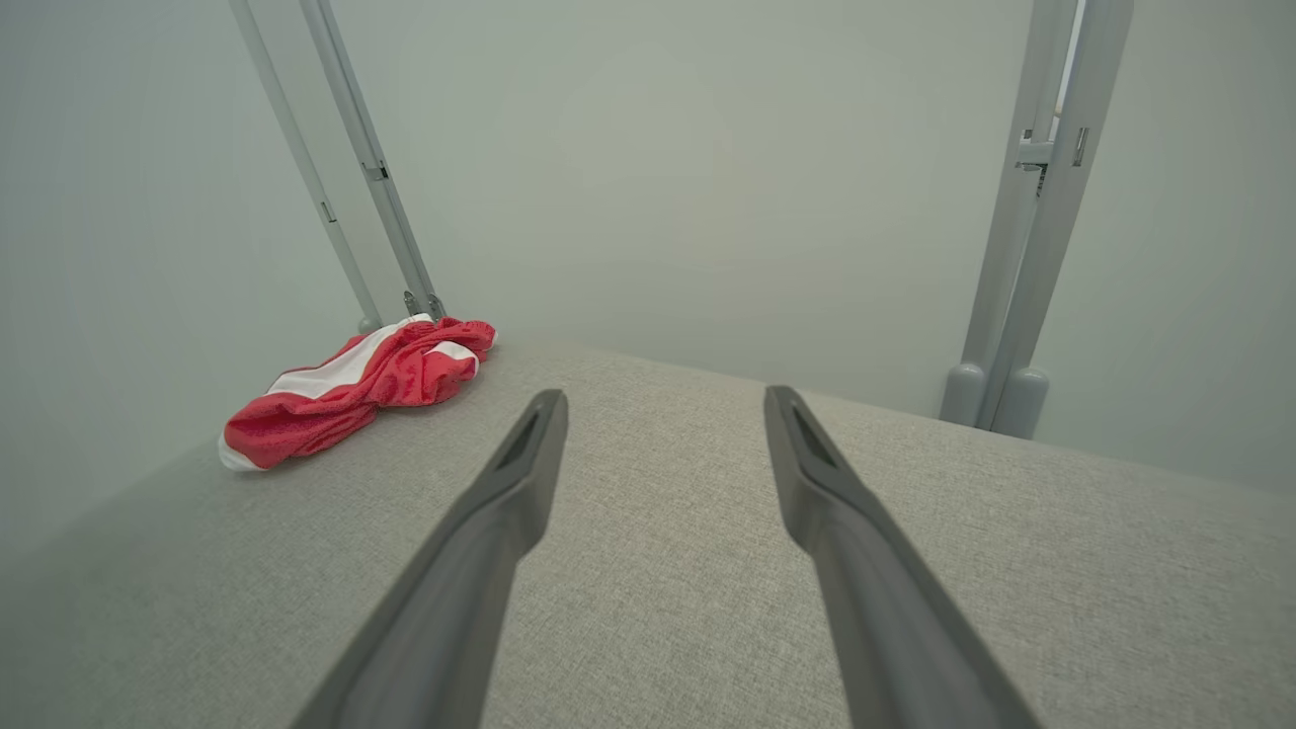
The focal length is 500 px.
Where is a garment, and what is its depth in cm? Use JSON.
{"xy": [402, 366], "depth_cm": 38.7}
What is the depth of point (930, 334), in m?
0.562
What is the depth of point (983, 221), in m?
0.489
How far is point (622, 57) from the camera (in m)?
0.577
